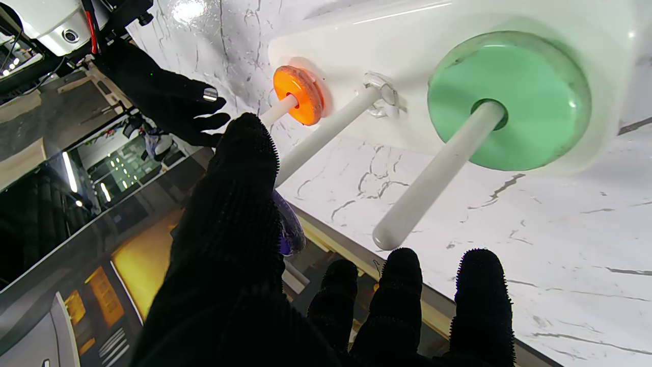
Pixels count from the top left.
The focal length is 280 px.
### What's the as-the-crow-flies distance from the surface at (43, 95) to the surface at (609, 266)?
3143 millimeters

### Quick one: depth of the surface at (472, 55)?
103 millimeters

### Can you tell if the surface at (18, 289) is closer to the camera than the surface at (43, 95)?
yep

### Depth to the surface at (153, 193), please.
1233 millimeters

### Is it the case that the surface at (427, 45) is closer to the camera than the surface at (609, 266)?
yep

### Let me know the depth of the surface at (500, 45).
95 millimeters

